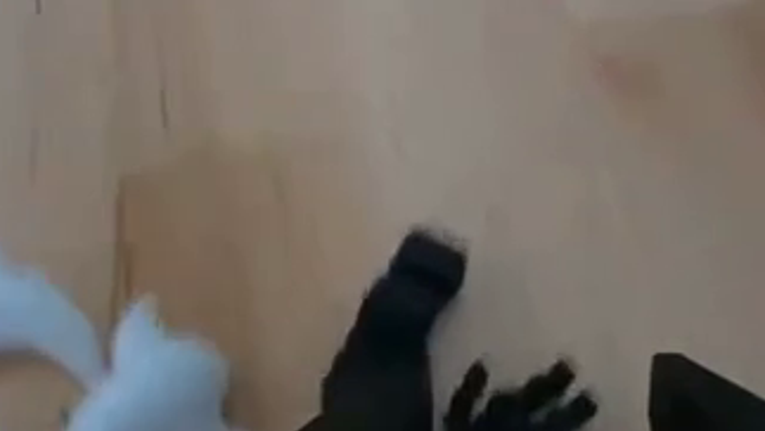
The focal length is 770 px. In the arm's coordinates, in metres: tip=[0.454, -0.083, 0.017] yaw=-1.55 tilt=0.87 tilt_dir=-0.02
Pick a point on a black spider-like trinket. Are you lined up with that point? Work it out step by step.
Black spider-like trinket: at (517, 427)
Spot straight below the gripper: (544, 425)
Error right in the picture ≈ -0.004 m
Error up in the picture ≈ -0.001 m
Picture right, in the arm's axes = (cos(yaw), sin(yaw)) = (cos(-1.55), sin(-1.55)) = (0.021, -1.000)
Picture up, in the arm's axes = (-sin(yaw), cos(yaw)) = (1.000, 0.021)
Move = error right × picture right + error up × picture up = -0.004 × (0.021, -1.000) + (-0.001) × (1.000, 0.021) = (-0.001, 0.004) m
Target = tip + move = (0.454, -0.083) + (-0.001, 0.004) = (0.453, -0.079) m
Length of the move = √((-0.001)² + 0.004²) = 0.004 m
Lined up (within 0.02 m)? 0.004 < 0.02, so yes
